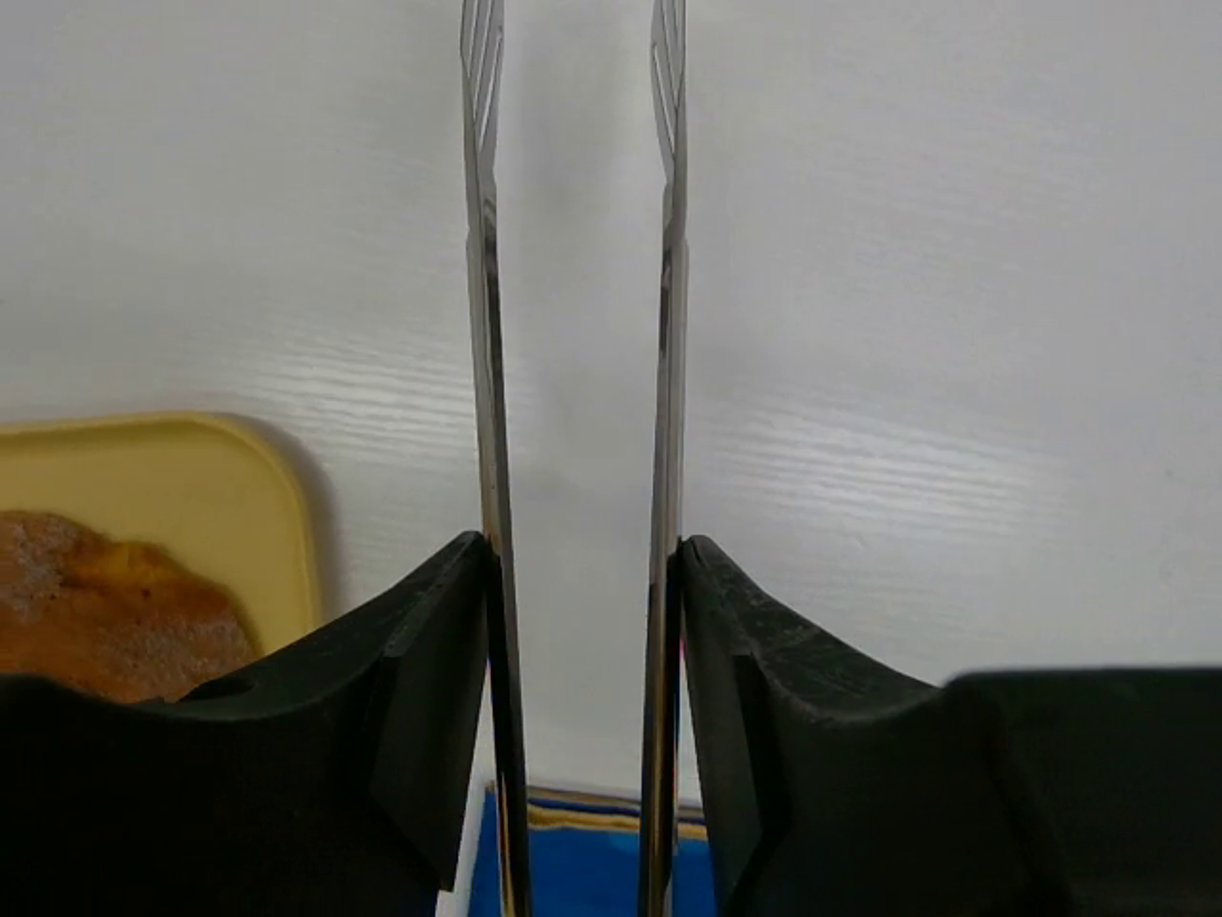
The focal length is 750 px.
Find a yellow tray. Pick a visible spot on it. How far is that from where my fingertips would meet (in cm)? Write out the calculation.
Where the fingertips would meet: at (587, 550), depth ≈ 14.9 cm
Yellow tray: at (193, 486), depth ≈ 21.6 cm
Ahead = object depth - fingertip depth = 21.6 - 14.9 = 6.7 cm
Right of the fingertips ≈ -11.7 cm
Down from the fingertips ≈ -1.1 cm
Total distance = sqrt(ahead^2 + right^2 + down^2) = sqrt(6.7^2 + (-11.7)^2 + (-1.1)^2) = 13.5 cm
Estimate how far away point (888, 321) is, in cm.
22.7
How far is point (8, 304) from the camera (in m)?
0.21
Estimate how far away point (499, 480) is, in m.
0.22
